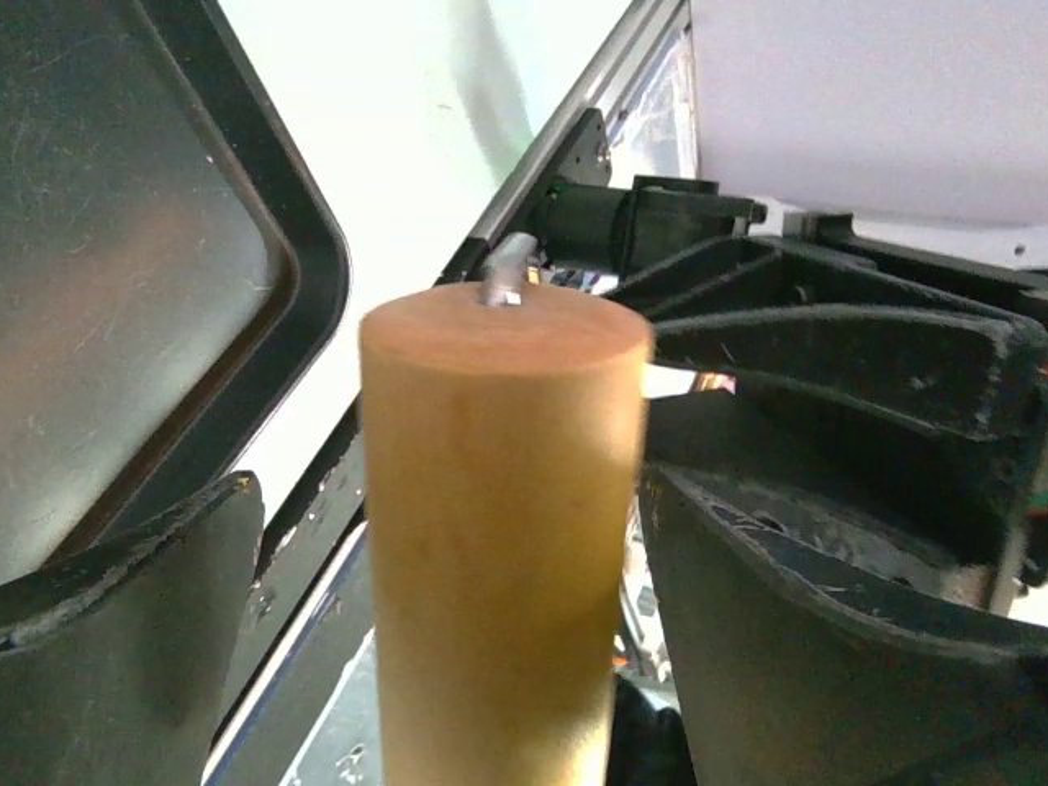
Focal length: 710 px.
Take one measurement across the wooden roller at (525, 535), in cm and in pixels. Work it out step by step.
Real size ≈ 3.6 cm
Opposite edges: (370, 535), (623, 535)
Apparent size = 623 - 370 = 253 px
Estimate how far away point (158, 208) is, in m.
0.279
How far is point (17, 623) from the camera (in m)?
0.067
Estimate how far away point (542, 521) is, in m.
0.091
